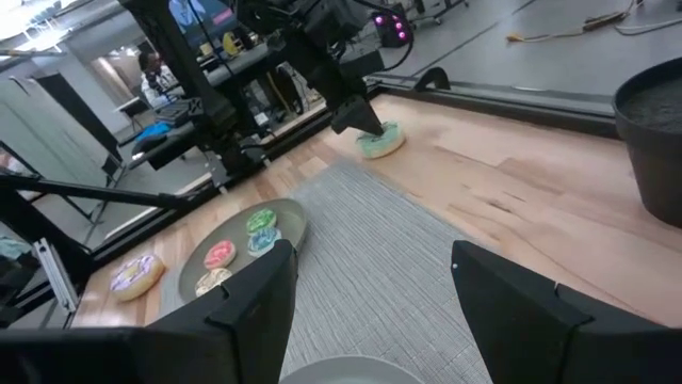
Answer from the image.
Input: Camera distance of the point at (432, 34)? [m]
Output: 4.039 m.
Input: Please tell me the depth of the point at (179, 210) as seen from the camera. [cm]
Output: Estimated at 71.6 cm.
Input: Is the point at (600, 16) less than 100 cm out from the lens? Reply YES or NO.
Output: NO.
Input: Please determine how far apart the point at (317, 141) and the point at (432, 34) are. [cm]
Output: Roughly 390.7 cm.
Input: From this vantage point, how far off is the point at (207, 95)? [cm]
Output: That's 64.7 cm.
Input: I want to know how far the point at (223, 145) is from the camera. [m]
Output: 0.716 m from the camera.
